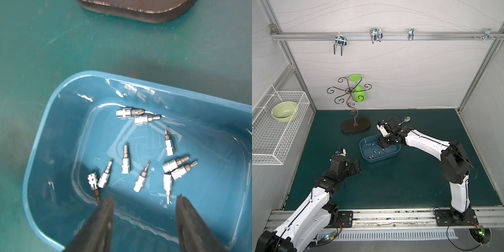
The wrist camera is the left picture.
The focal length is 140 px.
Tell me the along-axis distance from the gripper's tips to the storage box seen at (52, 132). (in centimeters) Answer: About 8.4cm.
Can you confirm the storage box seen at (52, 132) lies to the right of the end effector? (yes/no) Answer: No.
